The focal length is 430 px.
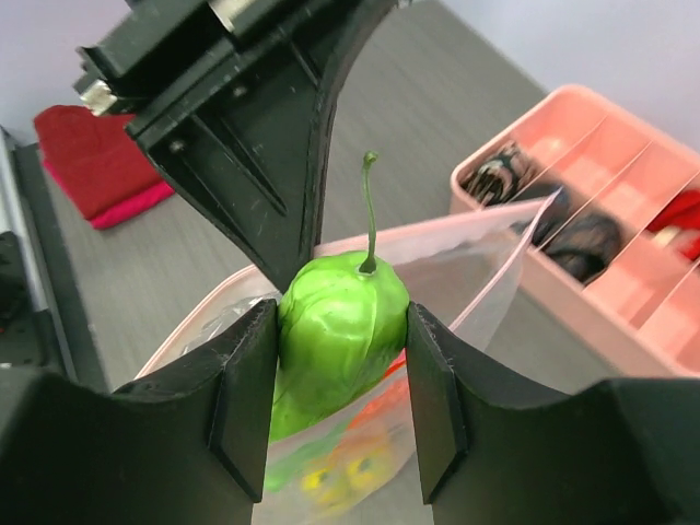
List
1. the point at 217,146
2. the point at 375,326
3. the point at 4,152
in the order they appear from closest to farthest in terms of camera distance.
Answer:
the point at 375,326
the point at 217,146
the point at 4,152

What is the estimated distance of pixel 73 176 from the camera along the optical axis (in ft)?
1.794

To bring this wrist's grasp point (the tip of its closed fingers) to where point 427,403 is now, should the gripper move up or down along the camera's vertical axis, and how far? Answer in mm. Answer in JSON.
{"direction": "down", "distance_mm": 18}

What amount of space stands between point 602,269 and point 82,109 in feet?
2.266

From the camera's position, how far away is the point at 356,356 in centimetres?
12.5

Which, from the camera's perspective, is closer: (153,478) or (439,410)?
(153,478)

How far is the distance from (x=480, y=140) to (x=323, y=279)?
0.536m

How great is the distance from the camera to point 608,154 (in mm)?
540

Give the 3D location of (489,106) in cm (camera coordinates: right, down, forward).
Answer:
(20.4, -23.0, 63.0)

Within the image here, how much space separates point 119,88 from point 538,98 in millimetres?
646

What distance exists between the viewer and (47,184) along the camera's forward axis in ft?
1.920

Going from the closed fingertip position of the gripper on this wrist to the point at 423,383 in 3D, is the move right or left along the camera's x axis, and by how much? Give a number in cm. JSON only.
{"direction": "right", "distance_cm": 2.2}

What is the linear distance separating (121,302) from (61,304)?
0.078 m

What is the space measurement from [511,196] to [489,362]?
0.410 metres

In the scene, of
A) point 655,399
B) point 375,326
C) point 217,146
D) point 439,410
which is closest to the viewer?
point 655,399

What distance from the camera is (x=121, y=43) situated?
118mm

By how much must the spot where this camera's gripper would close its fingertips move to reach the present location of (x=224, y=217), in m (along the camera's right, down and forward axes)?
(-0.046, -0.035, 0.014)

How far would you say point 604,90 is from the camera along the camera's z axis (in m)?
0.563

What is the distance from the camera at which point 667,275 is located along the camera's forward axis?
450 millimetres

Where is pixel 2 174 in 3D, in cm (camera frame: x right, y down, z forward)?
(-48.2, -12.1, 58.6)

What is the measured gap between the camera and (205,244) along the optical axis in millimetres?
528

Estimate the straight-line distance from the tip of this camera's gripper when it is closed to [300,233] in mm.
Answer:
38

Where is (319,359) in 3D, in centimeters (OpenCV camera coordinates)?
(-0.9, 2.9, 12.7)

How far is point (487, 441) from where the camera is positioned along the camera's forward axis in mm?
61

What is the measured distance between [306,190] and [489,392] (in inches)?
4.20

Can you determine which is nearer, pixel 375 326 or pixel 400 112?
pixel 375 326
